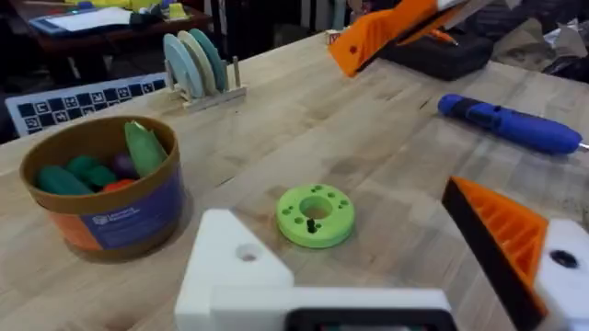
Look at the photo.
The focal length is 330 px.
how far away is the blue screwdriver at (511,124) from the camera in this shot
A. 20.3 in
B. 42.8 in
A. 20.3 in

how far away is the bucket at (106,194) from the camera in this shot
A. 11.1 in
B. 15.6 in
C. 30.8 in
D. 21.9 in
A. 11.1 in

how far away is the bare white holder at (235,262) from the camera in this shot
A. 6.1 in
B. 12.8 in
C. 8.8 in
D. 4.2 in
D. 4.2 in

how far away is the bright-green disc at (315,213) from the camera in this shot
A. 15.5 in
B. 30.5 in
A. 15.5 in

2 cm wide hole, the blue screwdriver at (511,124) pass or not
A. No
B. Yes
A. No

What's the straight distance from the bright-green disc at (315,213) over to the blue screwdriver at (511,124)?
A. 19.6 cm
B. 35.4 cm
B. 35.4 cm

